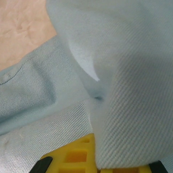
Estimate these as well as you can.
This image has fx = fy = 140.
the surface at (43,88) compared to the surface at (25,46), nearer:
the surface at (43,88)
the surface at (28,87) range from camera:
193mm
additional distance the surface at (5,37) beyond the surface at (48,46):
59mm
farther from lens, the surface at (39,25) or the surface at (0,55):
the surface at (0,55)
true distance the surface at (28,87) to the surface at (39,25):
100mm
